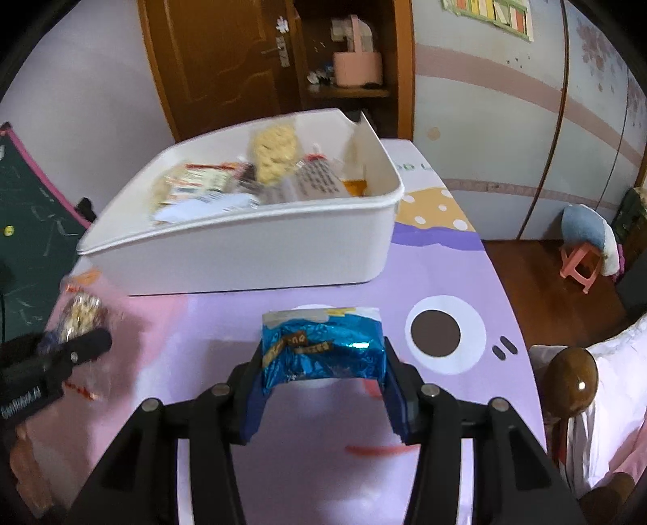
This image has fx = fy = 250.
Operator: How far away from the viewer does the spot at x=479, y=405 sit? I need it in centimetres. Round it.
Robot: 7 centimeters
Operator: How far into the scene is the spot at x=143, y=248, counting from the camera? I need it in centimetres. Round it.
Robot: 16 centimeters
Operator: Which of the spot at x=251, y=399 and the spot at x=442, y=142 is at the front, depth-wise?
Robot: The spot at x=251, y=399
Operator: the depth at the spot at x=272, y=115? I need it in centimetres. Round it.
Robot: 119 centimeters
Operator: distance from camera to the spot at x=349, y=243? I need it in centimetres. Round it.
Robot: 16 centimeters
